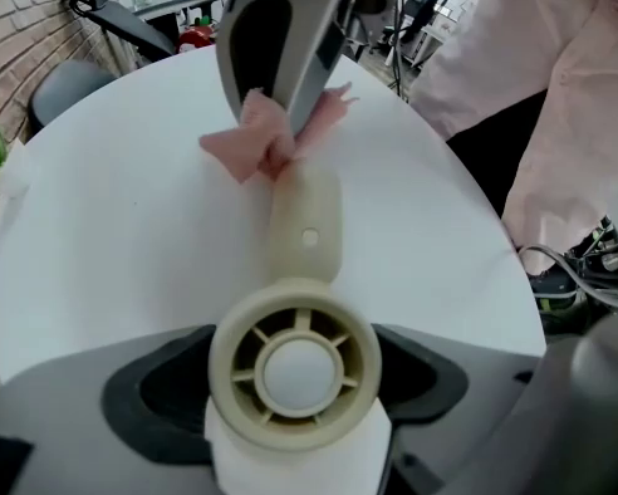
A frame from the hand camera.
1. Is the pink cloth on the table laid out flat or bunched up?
The pink cloth on the table is bunched up.
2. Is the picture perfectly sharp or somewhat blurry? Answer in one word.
Blurry
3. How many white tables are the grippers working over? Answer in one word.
One
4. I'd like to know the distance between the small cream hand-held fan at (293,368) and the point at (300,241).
6 centimeters
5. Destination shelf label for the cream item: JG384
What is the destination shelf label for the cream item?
The destination shelf label for the cream item is JG384.
